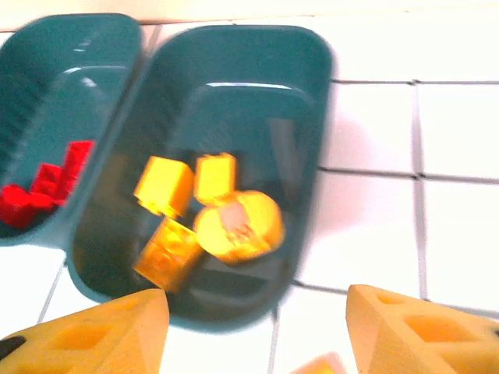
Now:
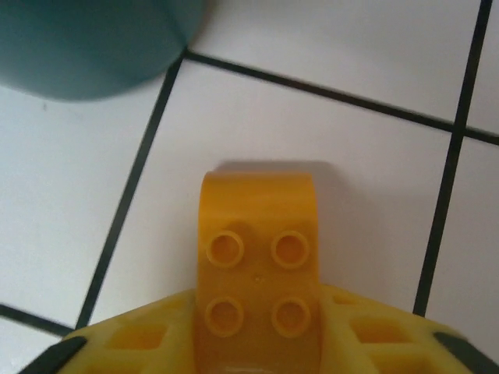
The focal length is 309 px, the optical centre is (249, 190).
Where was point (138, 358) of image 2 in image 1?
on the gripper
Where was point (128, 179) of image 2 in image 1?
[270, 352]
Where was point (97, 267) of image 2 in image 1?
out of view
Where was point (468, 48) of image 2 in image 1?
[418, 261]
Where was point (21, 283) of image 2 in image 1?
out of view
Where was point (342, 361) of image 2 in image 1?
on the gripper
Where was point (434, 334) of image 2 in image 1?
on the gripper
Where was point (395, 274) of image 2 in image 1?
out of view
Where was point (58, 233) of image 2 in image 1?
out of view
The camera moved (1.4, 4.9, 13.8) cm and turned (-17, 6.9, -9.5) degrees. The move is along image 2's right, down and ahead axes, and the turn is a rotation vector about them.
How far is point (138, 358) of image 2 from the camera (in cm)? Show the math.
Same point in image 1: it moves with the camera, so can't triangulate
Depth by eye ≈ 5.7 cm
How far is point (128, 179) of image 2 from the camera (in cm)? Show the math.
Same point in image 1: (270, 352)
Lens distortion: small
Corrected for the turn = (270, 352) rotated by (17, -6.9, 9.5) degrees = (215, 247)
Parallax in x = 215 - 128 = 87 px
Pixels from centre = 215 - 249 = -34 px
Depth = (focal length × move right - pixels from centre × move ahead) / parallax = (309 × 1.4 - (-34) × 13.8) / 87 = (432.6 - (-469.2)) / 87 = 901.8 / 87 = 10.4 cm
